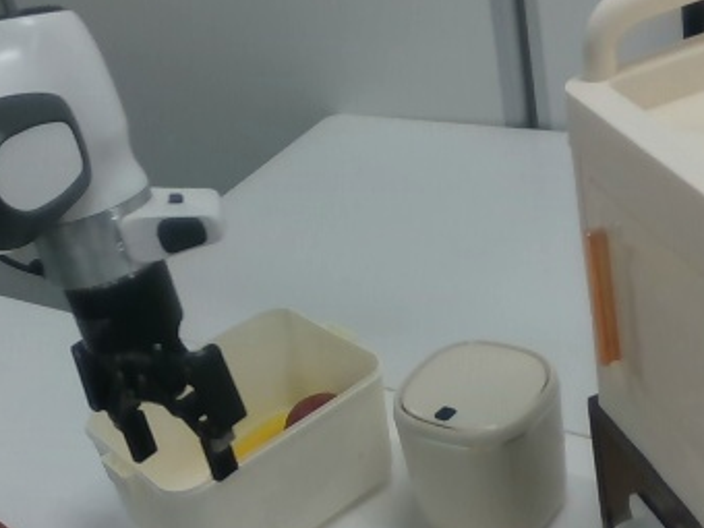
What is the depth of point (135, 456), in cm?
96.6
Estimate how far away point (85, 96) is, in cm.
79.7
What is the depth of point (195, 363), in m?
0.854
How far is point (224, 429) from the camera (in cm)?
86.8
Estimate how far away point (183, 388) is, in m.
0.898
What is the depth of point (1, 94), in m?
0.752
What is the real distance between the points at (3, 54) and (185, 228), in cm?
16.1
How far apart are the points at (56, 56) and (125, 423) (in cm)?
29.5
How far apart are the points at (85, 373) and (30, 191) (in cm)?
23.2
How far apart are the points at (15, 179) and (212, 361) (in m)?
0.196
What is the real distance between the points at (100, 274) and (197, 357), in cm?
8.7
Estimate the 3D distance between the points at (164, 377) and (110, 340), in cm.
4.8
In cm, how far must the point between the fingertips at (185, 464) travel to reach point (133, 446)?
4.7
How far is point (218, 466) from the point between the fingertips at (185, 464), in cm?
5.2
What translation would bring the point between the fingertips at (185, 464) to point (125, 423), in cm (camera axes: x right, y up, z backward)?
-4.6, 3.1, -1.0
